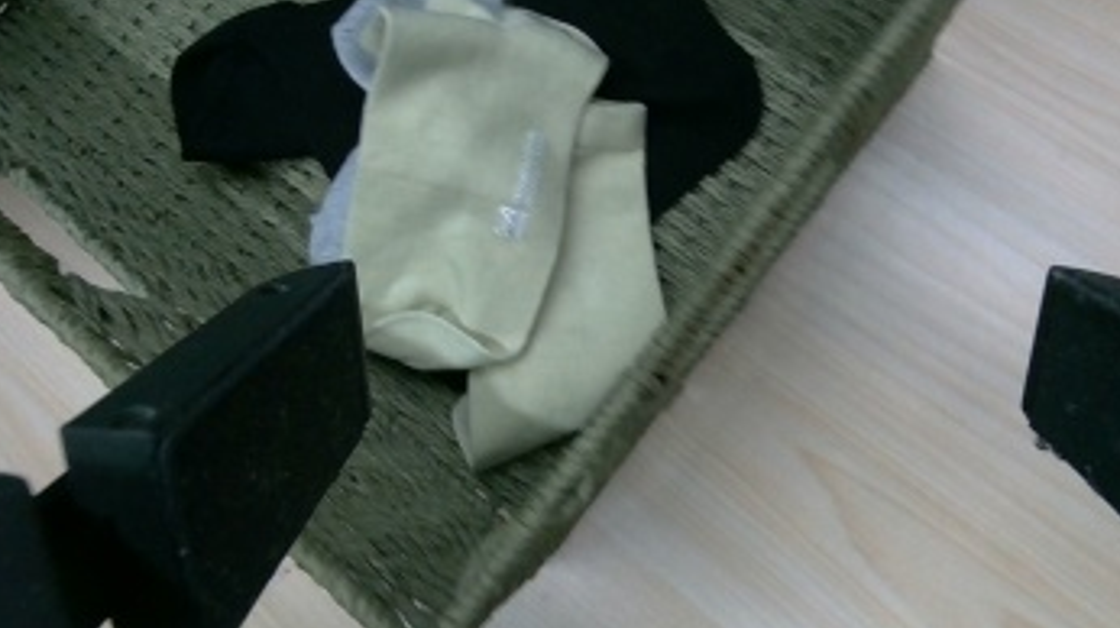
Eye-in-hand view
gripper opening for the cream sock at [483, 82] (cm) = 7.4
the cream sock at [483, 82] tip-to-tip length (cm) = 12.8
